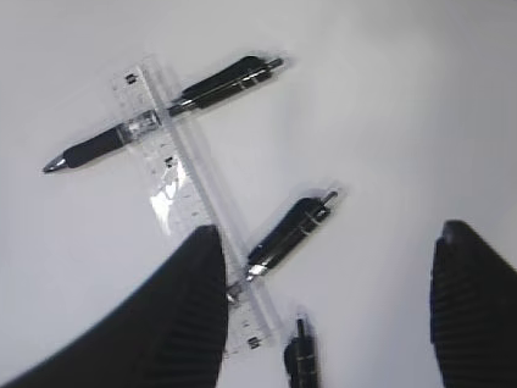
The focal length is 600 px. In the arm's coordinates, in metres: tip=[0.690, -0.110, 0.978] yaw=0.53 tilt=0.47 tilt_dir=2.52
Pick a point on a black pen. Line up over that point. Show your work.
Black pen: pixel (250, 71)
Going straight down, the gripper lands at: (390, 164)
Gap right in the picture ≈ -0.073 m
Gap up in the picture ≈ 0.048 m
Picture right, in the arm's axes = (cos(yaw), sin(yaw)) = (cos(0.53), sin(0.53)) = (0.863, 0.506)
Picture up, in the arm's axes = (-sin(yaw), cos(yaw)) = (-0.506, 0.863)
Move = gap right · picture right + gap up · picture up = -0.073 · (0.863, 0.506) + 0.048 · (-0.506, 0.863) = (-0.087, 0.004) m
Target = tip + move = (0.690, -0.110) + (-0.087, 0.004) = (0.603, -0.106) m
Length of the move = √((-0.087)² + 0.004²) = 0.087 m
Lined up before the move (within 0.02 m)? 0.087 ≥ 0.02, so no
